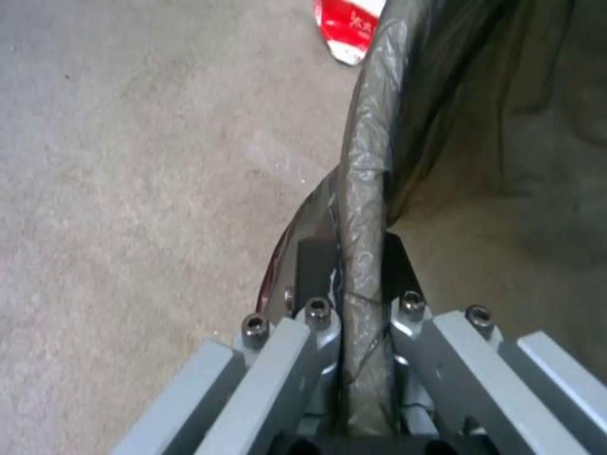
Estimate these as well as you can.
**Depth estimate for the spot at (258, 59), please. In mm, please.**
509mm

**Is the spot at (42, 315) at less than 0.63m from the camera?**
yes

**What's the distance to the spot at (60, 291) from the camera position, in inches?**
12in

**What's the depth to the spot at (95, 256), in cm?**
33cm

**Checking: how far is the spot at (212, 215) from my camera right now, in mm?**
384mm

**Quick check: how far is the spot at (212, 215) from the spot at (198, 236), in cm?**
3cm

